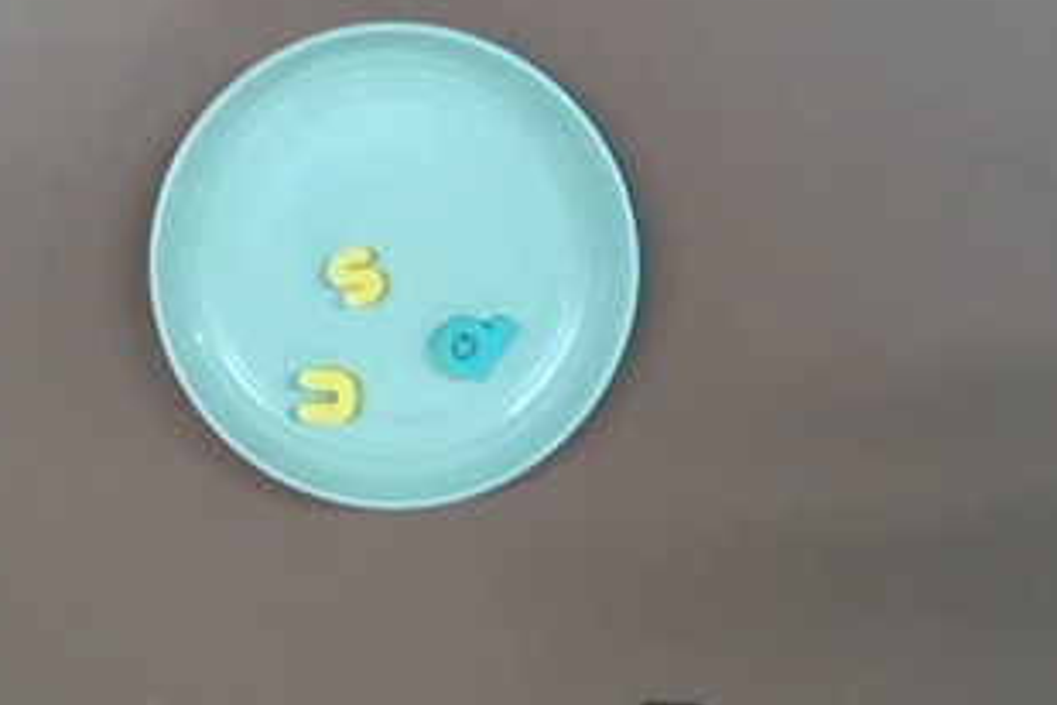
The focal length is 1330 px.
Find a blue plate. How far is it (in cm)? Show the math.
Location: (419, 145)
Edge pixels: (152, 266), (637, 266)
Size in the image = 637 - 152 = 485 px
True size: about 19.8 cm
Depth = focal length * true size / size in the image = 1330 * 19.8 / 485 = 54.3 cm
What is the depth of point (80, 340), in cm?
57.2
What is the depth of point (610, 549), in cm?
57.2
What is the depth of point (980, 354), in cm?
55.7
